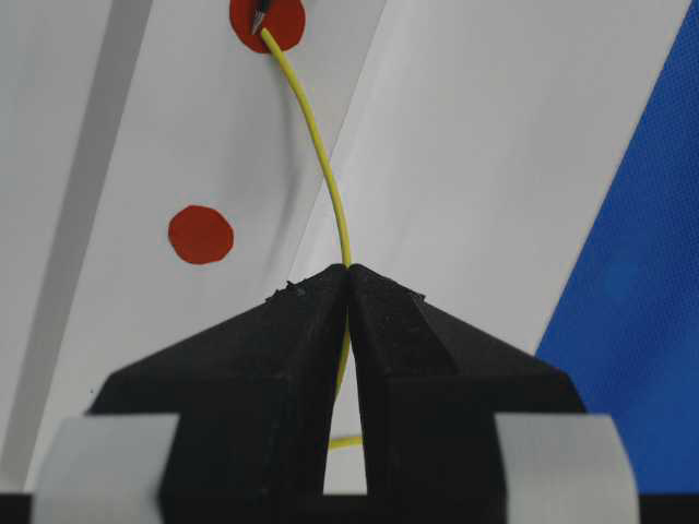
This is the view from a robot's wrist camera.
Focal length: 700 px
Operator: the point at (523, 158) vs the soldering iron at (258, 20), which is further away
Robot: point at (523, 158)
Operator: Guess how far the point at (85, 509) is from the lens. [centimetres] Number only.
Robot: 6.1
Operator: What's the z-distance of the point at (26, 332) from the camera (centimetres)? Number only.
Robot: 21.5
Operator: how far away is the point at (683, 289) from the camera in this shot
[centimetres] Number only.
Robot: 23.9
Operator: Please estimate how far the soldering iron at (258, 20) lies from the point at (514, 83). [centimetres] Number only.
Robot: 8.5
